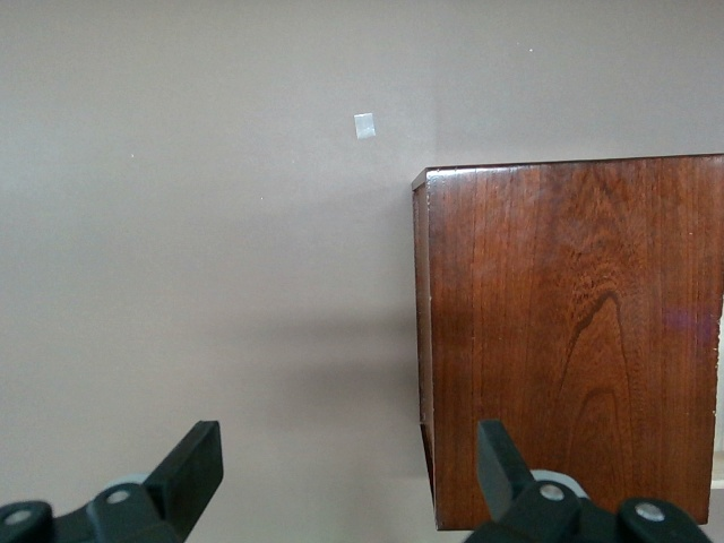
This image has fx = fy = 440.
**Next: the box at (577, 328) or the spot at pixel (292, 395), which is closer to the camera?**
Looks like the box at (577, 328).

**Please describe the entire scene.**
A glossy, reddish-brown wooden box-like object stands on the right against a plain greyish-beige surface. A small, pale, four-sided patch is visible on that surface near the top. Two black gripper fingers with metal fasteners extend into view from the bottom edge.

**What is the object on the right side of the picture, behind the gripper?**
It is a box-like piece of glossy, reddish-brown wood with visible grain.

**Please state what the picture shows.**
The picture shows a polished wooden box-like object beside a plain greyish surface, with the black fingers of a gripper in the foreground.

